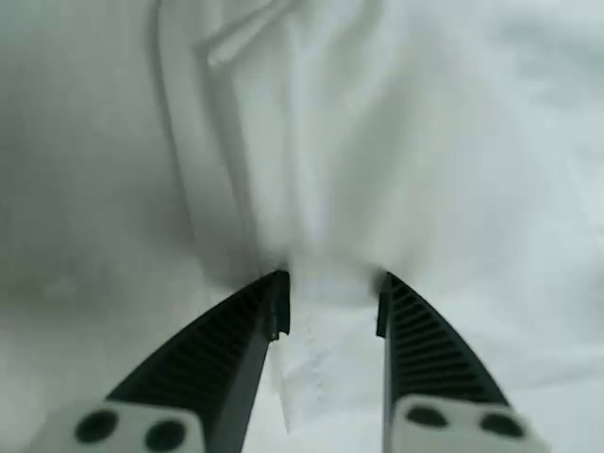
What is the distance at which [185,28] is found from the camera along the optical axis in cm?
10.6

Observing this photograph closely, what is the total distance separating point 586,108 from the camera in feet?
0.399

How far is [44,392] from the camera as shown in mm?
130

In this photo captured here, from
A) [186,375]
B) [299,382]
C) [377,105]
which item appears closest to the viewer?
[186,375]

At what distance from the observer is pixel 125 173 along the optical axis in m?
0.115

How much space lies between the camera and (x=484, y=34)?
11.4 cm

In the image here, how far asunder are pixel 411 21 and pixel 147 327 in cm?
11.4

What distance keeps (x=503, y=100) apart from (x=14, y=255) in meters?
0.142

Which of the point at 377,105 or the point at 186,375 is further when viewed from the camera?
the point at 377,105

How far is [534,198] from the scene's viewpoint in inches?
5.06

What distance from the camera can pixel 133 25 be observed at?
10.5 cm

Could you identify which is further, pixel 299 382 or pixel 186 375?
pixel 299 382

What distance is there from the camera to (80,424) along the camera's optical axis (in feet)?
0.234

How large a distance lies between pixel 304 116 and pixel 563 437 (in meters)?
0.146

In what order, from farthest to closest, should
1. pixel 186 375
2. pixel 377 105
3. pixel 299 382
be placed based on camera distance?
pixel 299 382, pixel 377 105, pixel 186 375

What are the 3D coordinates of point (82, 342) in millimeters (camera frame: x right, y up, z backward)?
(-69, -34, -128)

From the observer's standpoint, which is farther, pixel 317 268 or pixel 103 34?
pixel 317 268

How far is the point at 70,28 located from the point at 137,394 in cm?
8.6

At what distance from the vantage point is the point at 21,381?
0.128 meters

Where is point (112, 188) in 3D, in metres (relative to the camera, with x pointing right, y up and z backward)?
(-0.054, 0.010, -0.116)

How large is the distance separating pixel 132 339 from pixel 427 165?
0.334ft

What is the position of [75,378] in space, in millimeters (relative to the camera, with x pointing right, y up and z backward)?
(-72, -46, -130)

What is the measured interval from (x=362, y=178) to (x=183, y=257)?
0.057 meters
